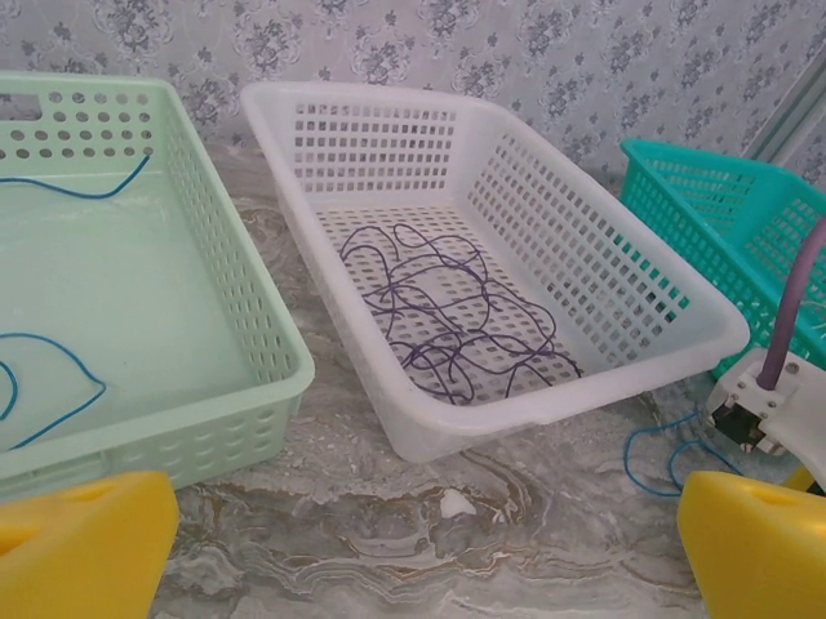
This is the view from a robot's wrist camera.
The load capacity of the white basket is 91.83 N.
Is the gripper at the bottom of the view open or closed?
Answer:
It is open.
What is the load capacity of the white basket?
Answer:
The load capacity of the white basket is 91.83 N.
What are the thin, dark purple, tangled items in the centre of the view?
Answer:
Pieces of cord or wire.
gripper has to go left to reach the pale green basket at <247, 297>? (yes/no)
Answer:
Yes
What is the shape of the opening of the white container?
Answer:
The opening is roughly rectangular with rounded corners.
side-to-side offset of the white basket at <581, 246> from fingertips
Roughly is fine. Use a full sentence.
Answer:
The horizontal offset in the image from the tool tip to the white basket at <581, 246> is 5 in to the right.
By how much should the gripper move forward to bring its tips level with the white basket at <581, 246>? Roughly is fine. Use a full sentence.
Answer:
The remaining forward travel before the fingers are even with the white basket at <581, 246> is 14 in.
